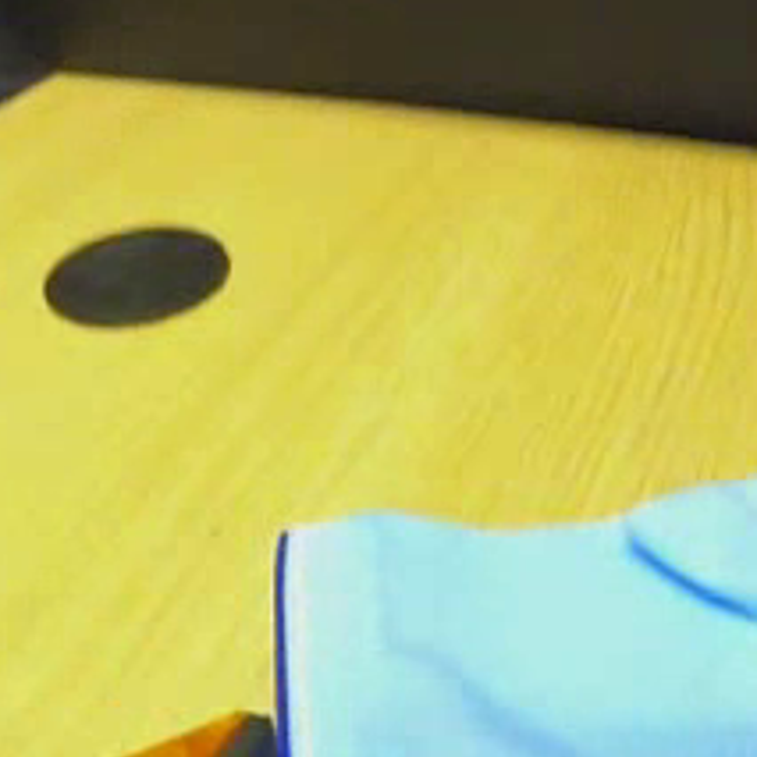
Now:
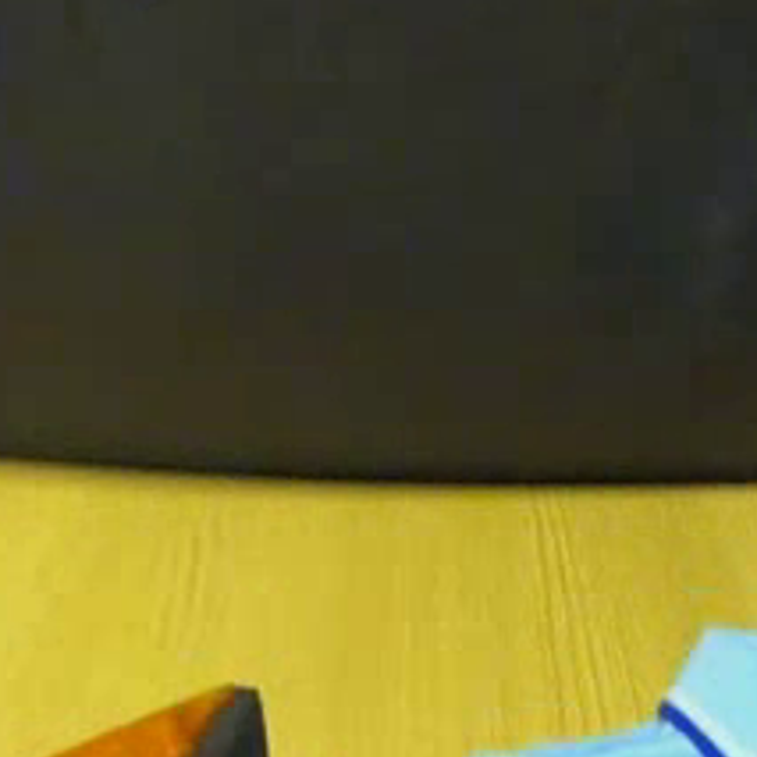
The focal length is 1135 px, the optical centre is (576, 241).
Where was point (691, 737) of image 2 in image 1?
out of view
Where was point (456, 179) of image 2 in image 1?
out of view
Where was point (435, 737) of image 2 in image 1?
out of view
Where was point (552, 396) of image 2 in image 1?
out of view
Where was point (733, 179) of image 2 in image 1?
out of view
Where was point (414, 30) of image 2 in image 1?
out of view
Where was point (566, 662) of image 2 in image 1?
out of view
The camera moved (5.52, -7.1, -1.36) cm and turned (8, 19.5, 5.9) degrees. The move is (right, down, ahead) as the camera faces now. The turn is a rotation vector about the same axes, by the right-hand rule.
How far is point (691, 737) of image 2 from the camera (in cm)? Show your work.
In image 1: out of view, so can't triangulate
Depth ~ 25.9 cm
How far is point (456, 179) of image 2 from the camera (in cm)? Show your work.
In image 1: out of view, so can't triangulate
Depth ~ 32.3 cm
